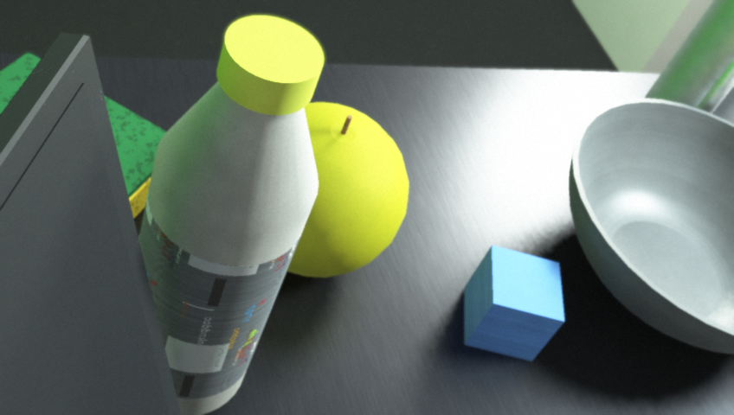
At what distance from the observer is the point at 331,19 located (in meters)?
2.10

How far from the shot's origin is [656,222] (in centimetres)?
54.7

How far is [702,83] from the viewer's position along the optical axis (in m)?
0.58

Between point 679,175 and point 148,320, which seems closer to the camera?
point 148,320

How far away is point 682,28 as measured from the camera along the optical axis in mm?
2171

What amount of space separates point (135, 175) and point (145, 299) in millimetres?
129

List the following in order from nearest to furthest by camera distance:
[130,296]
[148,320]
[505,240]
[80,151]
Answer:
[80,151] → [130,296] → [148,320] → [505,240]

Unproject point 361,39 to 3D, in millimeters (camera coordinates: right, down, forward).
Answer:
(-13, -386, 2090)

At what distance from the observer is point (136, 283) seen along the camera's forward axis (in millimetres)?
289

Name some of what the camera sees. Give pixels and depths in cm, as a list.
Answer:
- block (512,303): 42.5 cm

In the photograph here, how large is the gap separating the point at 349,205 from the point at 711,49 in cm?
30.2

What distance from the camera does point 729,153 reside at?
55.0 cm

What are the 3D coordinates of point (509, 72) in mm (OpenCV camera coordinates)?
(95, -91, 610)

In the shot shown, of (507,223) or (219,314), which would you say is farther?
(507,223)

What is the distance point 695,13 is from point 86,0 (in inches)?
54.18

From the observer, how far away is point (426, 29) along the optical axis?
7.199ft

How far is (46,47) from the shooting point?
1.76 m

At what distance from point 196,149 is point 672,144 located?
359mm
